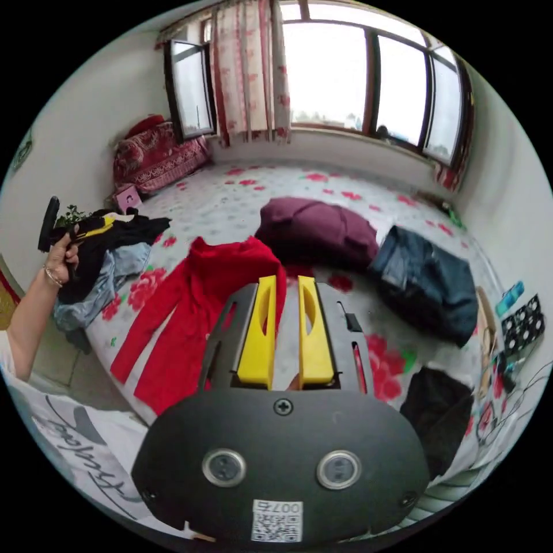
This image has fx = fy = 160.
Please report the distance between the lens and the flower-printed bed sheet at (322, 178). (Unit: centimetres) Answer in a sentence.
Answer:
From the lens, the flower-printed bed sheet at (322, 178) is about 133 centimetres away.
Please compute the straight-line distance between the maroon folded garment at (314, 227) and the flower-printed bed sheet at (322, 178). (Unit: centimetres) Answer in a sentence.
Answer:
In the real scene, the maroon folded garment at (314, 227) and the flower-printed bed sheet at (322, 178) are separated by 114 centimetres, point to point.
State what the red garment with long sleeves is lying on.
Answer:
The red garment is lying on the floral bed sheet.
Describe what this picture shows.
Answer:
A gripper with yellow jaws is held over a floral-covered bed with several garments on it, in a room with white walls and a large window, while a person's hand holds another yellow-jawed device at the left.
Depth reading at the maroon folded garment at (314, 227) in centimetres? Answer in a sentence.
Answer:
Looking through the camera, the maroon folded garment at (314, 227) is about 58 centimetres away.
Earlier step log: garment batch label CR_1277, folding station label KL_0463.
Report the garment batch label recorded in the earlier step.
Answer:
The garment batch label was CR_1277.
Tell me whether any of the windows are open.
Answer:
Yes, one is open.
